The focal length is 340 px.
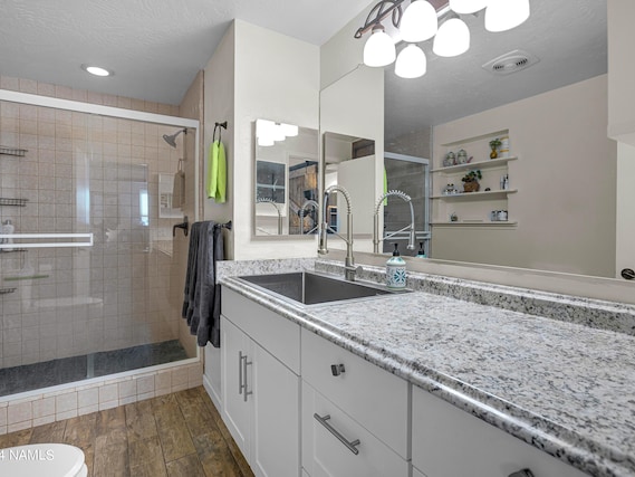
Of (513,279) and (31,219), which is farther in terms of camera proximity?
(31,219)

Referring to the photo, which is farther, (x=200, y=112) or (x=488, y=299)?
(x=200, y=112)

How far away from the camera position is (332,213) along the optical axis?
2107 mm

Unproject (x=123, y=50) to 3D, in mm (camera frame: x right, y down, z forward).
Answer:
(-1263, -1220, 2247)

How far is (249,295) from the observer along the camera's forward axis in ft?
4.68

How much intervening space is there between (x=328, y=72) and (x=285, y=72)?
270 millimetres

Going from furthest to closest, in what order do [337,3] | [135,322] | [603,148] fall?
[135,322]
[337,3]
[603,148]

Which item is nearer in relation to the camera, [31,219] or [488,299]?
[488,299]

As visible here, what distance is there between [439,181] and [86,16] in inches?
81.6

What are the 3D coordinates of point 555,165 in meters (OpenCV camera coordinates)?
(0.75, -0.23, 1.07)

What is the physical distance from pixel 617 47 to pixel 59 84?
11.7ft

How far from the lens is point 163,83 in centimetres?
278

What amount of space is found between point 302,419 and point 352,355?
0.37m

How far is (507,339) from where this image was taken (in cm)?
83

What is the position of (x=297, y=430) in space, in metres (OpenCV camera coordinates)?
(-0.06, 0.61, 1.08)

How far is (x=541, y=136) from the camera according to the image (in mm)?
1106

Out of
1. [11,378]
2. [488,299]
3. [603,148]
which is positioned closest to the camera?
[603,148]

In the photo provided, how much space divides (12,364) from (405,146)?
113 inches

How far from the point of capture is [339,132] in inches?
82.5

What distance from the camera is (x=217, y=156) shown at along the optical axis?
6.69 feet

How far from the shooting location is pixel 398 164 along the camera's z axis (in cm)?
167

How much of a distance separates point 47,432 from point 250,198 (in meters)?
1.74

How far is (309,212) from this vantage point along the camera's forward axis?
218cm
